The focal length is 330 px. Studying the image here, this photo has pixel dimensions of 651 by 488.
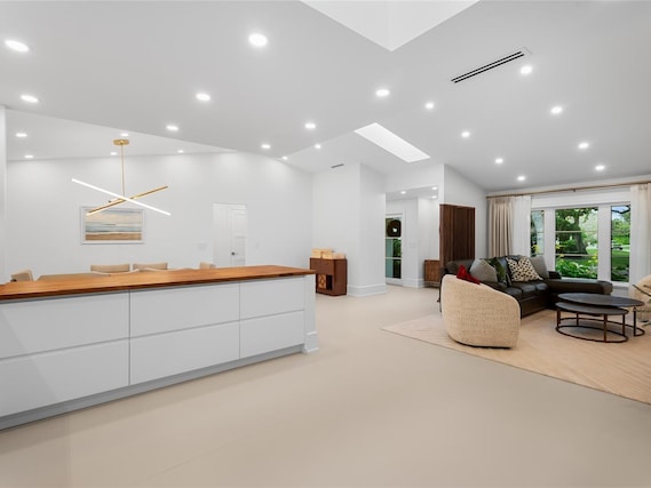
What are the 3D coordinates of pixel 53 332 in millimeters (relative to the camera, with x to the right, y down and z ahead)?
(-1855, 600, 2290)

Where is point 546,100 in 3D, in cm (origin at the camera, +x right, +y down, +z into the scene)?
(294, -192, 438)

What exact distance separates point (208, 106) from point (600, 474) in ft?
13.3

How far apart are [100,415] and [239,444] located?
112 centimetres

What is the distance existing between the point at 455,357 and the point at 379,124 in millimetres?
4270

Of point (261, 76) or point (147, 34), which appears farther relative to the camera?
point (261, 76)

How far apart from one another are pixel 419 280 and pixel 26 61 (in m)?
8.13

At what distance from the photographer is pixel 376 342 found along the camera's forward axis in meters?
4.02

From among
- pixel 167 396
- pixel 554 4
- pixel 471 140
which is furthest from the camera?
pixel 471 140

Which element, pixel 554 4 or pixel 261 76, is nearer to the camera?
pixel 554 4

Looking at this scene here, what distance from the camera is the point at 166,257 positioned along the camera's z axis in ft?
21.9

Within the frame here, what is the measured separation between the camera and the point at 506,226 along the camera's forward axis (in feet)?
25.0

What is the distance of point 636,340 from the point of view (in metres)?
4.04

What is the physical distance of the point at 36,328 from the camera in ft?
7.32

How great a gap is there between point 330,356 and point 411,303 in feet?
11.1

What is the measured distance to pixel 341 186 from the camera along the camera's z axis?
7628mm

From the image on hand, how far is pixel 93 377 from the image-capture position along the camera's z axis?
7.97 ft

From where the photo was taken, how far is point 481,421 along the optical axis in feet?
7.40

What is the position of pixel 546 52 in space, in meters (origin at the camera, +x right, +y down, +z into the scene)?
(1.84, -1.60, 2.75)

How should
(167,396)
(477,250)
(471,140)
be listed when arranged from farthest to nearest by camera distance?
1. (477,250)
2. (471,140)
3. (167,396)

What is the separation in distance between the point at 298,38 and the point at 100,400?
9.96 ft

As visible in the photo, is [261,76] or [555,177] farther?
[555,177]

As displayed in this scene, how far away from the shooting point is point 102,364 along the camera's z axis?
2465 millimetres
